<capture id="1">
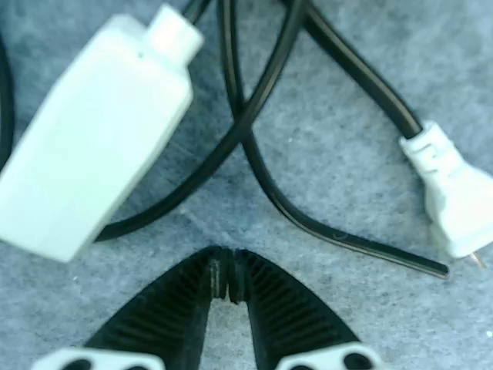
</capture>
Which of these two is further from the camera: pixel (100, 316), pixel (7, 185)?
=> Pixel (100, 316).
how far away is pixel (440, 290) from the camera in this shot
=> 0.140 meters.
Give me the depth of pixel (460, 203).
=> 0.110 meters.
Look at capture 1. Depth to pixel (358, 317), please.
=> 0.148 meters.
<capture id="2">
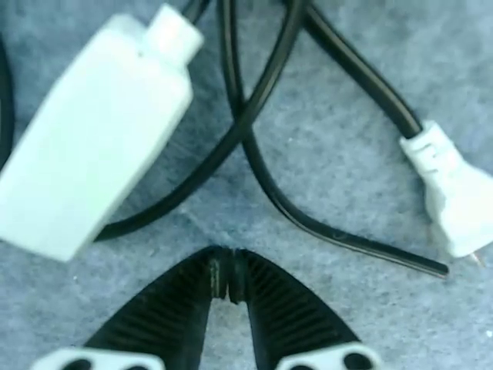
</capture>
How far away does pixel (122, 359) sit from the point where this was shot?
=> 0.076 meters.
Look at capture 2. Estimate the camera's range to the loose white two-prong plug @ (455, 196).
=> 0.108 meters.
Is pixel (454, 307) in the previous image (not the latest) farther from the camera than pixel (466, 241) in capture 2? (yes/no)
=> Yes.
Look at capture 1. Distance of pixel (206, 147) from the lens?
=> 0.122 meters.
